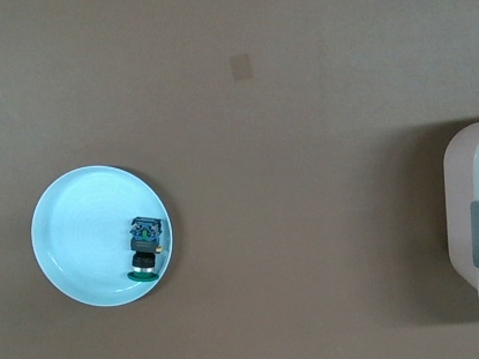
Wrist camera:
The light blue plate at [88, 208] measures 7 in across.
